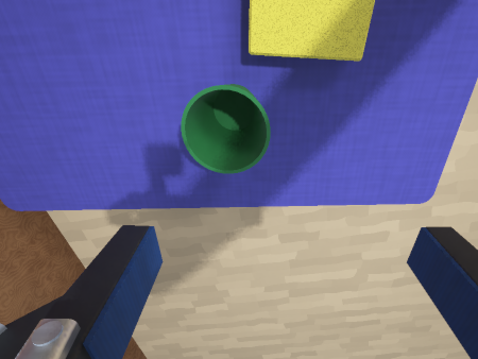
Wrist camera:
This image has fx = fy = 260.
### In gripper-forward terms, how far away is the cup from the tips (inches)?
~8.8 in

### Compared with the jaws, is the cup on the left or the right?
left

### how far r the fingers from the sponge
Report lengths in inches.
~8.2 in

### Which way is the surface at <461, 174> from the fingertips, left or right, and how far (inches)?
right by 9.5 in

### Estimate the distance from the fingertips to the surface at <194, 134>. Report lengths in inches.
~6.8 in

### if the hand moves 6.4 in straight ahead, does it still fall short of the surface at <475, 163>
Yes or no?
yes

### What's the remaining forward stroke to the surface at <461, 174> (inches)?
~9.0 in

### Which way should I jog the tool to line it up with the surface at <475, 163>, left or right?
right

